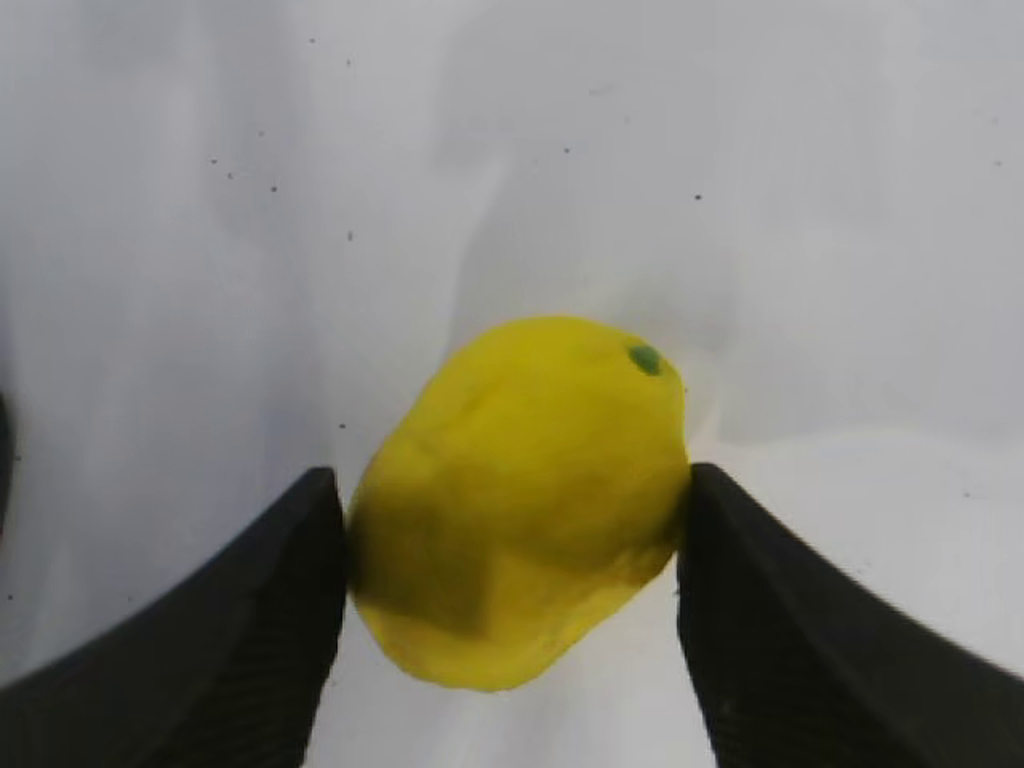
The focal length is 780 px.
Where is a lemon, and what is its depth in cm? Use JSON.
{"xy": [517, 504], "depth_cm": 11.1}
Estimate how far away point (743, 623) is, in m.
0.093
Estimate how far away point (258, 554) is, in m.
0.093
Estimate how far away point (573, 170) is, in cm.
15.2
